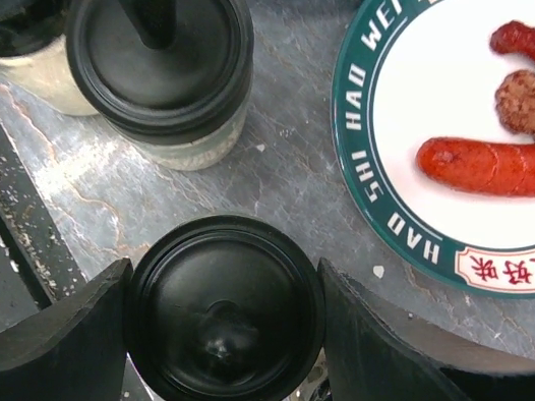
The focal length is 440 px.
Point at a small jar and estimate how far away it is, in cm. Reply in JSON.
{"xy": [0, 11], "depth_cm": 14.1}
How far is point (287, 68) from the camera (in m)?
0.252
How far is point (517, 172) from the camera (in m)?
0.221
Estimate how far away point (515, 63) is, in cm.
24.7
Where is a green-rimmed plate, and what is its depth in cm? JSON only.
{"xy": [507, 246], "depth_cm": 24.3}
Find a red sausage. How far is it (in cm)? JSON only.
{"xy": [494, 169], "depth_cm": 22.1}
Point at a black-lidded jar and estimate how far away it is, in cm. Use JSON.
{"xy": [168, 94], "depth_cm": 14.0}
